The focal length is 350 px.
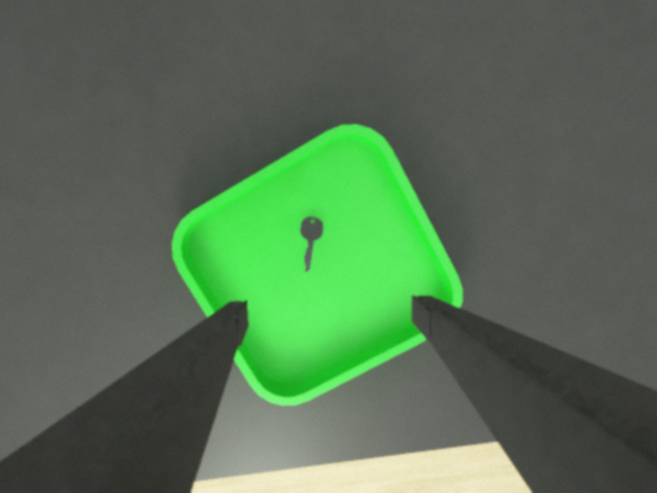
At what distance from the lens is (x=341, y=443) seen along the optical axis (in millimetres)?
368

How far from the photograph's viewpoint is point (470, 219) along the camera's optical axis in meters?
0.342

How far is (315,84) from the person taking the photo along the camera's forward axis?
12.34 inches

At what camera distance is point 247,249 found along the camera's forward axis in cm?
32.8

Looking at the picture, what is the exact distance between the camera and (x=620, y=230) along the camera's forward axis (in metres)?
0.354

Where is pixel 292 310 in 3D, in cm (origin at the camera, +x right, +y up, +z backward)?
(-3.7, -6.2, -34.0)

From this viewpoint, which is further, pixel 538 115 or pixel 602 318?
pixel 602 318

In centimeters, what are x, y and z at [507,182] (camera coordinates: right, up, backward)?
(16.1, 5.8, -33.9)

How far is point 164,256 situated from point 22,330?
6.60 inches

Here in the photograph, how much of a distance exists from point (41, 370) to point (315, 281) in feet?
0.971

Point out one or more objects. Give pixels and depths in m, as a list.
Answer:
- key (311,237): 0.327 m
- tray (344,275): 0.338 m

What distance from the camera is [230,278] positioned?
0.331 metres

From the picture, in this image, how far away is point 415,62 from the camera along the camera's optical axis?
1.041ft

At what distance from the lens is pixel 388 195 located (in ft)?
1.082

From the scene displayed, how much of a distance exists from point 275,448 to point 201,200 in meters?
0.266

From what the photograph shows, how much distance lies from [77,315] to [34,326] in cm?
4.6
